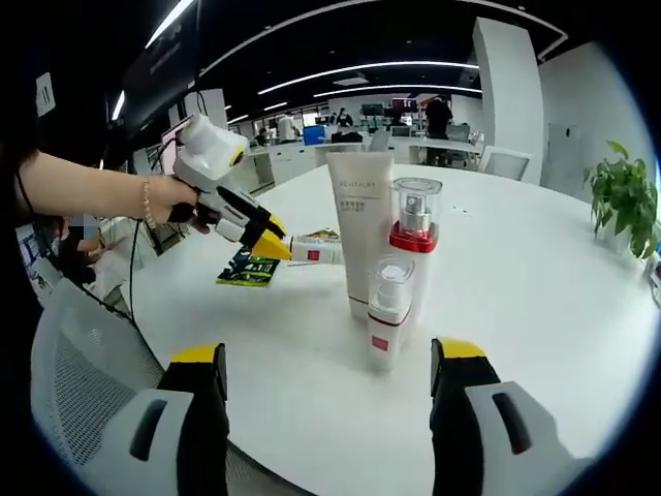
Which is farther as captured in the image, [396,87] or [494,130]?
[396,87]

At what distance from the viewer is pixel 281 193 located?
2.570 ft

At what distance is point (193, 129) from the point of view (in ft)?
0.538

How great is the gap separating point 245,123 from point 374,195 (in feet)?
21.122

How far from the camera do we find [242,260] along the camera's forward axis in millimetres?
403

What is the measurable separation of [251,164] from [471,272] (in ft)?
12.671

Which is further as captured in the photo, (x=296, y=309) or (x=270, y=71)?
(x=270, y=71)

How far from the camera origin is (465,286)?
27.0 centimetres

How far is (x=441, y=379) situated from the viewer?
2.90 inches

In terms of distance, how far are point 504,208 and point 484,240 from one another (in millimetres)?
257

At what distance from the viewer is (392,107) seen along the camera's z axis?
4.206m

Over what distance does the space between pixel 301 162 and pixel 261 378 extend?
2.820 m

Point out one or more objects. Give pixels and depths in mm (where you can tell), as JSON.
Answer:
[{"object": "mesh chair", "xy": [72, 362]}, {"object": "red-collared pump bottle", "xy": [413, 239], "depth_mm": 156}, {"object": "tall white tube", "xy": [360, 222], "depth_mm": 192}, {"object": "small clear-capped bottle", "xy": [384, 314]}, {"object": "green leaflet", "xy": [248, 269], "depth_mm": 376}]

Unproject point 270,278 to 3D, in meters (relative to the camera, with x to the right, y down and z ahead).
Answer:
(-0.096, 0.049, 0.350)

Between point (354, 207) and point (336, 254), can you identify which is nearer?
point (354, 207)

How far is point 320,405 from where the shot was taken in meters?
0.167

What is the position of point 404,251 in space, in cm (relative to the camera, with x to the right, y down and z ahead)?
(5.9, 0.2, 16.2)

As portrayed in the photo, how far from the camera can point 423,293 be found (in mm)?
176
